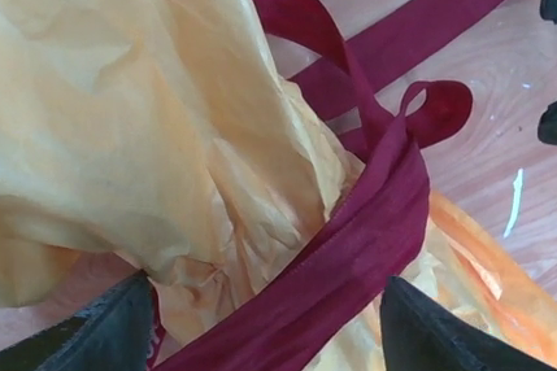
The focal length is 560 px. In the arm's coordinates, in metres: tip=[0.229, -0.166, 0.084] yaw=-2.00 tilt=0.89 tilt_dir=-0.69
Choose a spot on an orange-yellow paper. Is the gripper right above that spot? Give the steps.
Orange-yellow paper: at (7, 104)
Where the gripper would land: (265, 285)
Gap right in the image ≈ -0.060 m
Gap up in the image ≈ 0.040 m
Image right, in the arm's axes = (cos(yaw), sin(yaw)) = (cos(-2.00), sin(-2.00)) = (-0.416, -0.909)
Image up, in the arm's axes = (-sin(yaw), cos(yaw)) = (0.909, -0.416)
Move = gap right × image right + gap up × image up = -0.060 × (-0.416, -0.909) + 0.040 × (0.909, -0.416) = (0.061, 0.038) m
Target = tip + move = (0.229, -0.166) + (0.061, 0.038) = (0.290, -0.128) m
Distance to move = √(0.061² + 0.038²) = 0.072 m
Lined up (within 0.02 m)? 0.072 ≥ 0.02, so no
